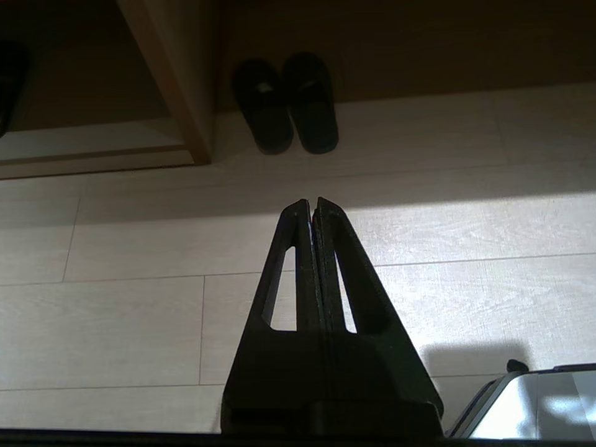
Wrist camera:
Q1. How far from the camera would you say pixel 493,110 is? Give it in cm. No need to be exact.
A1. 88

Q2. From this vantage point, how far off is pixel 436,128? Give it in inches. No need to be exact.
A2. 34

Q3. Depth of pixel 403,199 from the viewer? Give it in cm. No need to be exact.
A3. 81

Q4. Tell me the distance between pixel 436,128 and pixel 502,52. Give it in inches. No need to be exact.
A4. 11

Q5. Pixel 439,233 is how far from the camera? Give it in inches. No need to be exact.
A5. 30

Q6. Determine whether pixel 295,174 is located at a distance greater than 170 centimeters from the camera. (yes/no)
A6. No

